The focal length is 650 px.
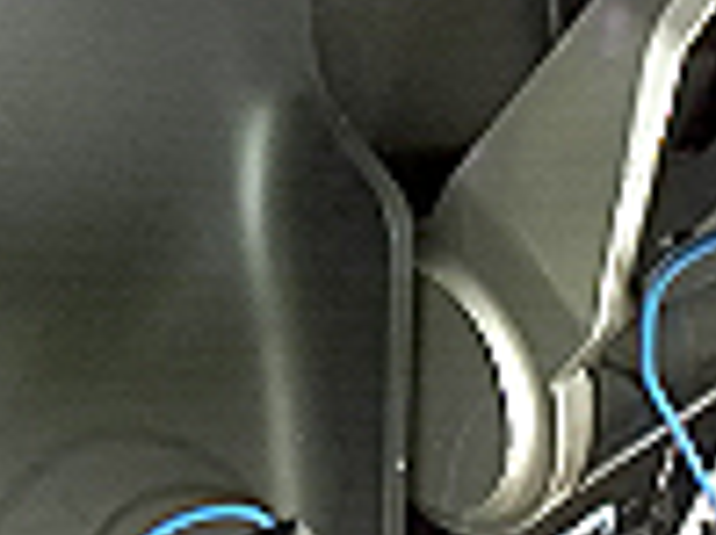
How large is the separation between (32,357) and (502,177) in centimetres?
15.4

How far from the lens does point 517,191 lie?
0.206 m

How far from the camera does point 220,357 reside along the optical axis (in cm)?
23.0

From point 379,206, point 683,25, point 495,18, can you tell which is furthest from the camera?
point 495,18

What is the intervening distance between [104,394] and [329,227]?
9.1cm

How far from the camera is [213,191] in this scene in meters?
0.222

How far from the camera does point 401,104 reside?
1.010ft

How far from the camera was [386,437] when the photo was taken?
239 millimetres

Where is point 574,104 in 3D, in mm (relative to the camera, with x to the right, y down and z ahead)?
(64, -48, 191)

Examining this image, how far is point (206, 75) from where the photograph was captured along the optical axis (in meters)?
0.217

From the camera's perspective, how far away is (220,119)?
0.727ft

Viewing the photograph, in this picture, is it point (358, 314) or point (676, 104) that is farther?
point (358, 314)

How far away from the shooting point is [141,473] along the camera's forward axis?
217 millimetres

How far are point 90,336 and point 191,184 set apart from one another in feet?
0.190

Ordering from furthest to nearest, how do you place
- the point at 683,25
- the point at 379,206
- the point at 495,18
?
the point at 495,18 > the point at 379,206 > the point at 683,25

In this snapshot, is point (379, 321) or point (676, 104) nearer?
point (676, 104)

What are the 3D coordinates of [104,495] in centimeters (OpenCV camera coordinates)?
(-8.2, 7.5, 21.1)

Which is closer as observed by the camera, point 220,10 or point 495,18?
point 220,10

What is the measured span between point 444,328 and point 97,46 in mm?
140

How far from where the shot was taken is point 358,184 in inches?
8.62

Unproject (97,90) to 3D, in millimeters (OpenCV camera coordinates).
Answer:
(-77, -52, 198)

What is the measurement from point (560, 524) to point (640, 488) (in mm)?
95

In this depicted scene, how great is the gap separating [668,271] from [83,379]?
0.176 m
